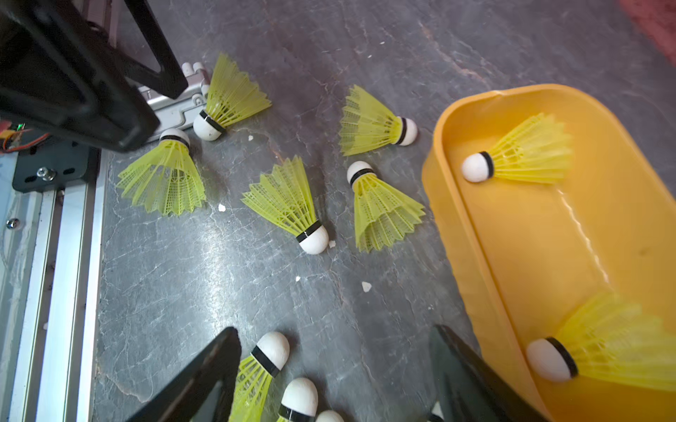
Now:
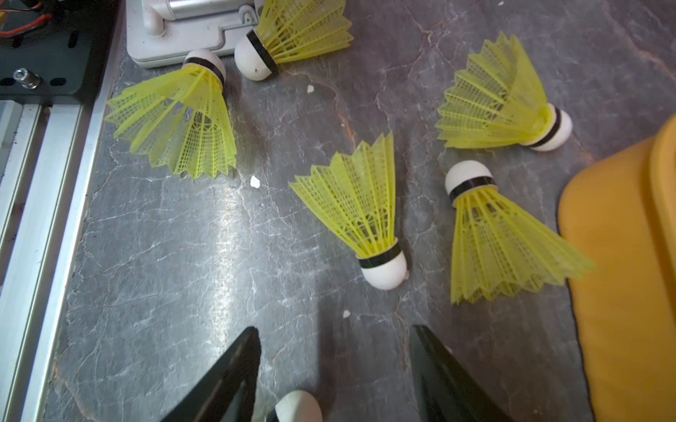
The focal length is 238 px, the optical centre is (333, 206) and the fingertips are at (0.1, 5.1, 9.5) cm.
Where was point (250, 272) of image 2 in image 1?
[227, 268]
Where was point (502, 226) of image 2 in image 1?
[372, 195]
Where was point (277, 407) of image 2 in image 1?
[258, 343]
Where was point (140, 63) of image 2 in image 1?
[127, 147]
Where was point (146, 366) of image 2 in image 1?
[164, 348]
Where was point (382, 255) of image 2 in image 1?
[307, 230]
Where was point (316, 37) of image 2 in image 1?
[246, 105]
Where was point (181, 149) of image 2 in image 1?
[166, 197]
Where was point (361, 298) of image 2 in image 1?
[306, 266]
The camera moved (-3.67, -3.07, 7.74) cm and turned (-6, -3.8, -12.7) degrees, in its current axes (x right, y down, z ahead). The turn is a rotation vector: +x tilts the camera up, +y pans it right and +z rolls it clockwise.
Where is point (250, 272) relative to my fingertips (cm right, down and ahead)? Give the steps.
Match in image 1: (227, 268)
Lens distortion: small
Corrected for the turn = (227, 268) rotated by (6, 3.8, 12.7) degrees = (239, 219)
Parallax in y = 219 − 272 = -53 px
Pixels from centre = 219 − 206 = 13 px
Depth = (focal length × move down − pixels from centre × move ahead) / parallax = (238 × (-3.07) − 13 × 7.74) / (-53) = (-730.66 − 100.62) / (-53) = -831.28 / (-53) = 15.7 cm
Right of the camera ≈ -5.5 cm
Down from the camera ≈ 4.1 cm
From the fingertips = (right, down, depth) − fingertips = (-5.5, 4.1, 15.7) − (0.1, 5.1, 9.5) = (-5.6, -1.0, 6.2) cm
Between the fingers? no
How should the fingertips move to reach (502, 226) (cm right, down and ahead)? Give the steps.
Match in image 1: (372, 195)
Lens distortion: small
Corrected for the turn = (372, 195) rotated by (6, 3.8, 12.7) degrees = (393, 181)
Parallax in x = 393 − 502 = -109 px
Pixels from centre = 393 − 333 = 60 px
Depth = (focal length × move right − pixels from centre × move ahead) / parallax = (238 × (-3.67) − 60 × 7.74) / (-109) = (-873.46 − 464.4) / (-109) = -1337.86 / (-109) = 12.3 cm
Right of the camera = (x − centre x) × depth / focal length = (502 − 333) × 12.3 / 238 = 8.7 cm
Down from the camera = (y − centre y) × depth / focal length = (226 − 206) × 12.3 / 238 = 1.0 cm
From the fingertips = (right, down, depth) − fingertips = (8.7, 1.0, 12.3) − (0.1, 5.1, 9.5) = (8.6, -4.1, 2.8) cm
Between the fingers? no
